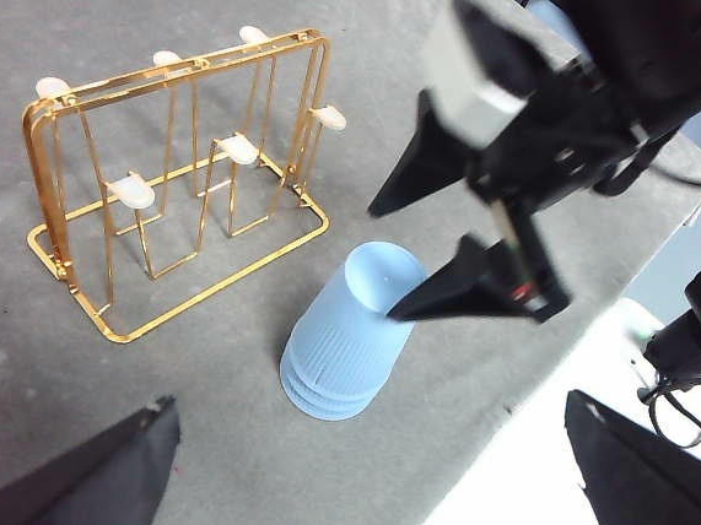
Which direction, left or right, aligns the end effector with the blue cup?

left

Along the approach axis only, how far from the fingertips to the blue cup? Give it in m.

0.229

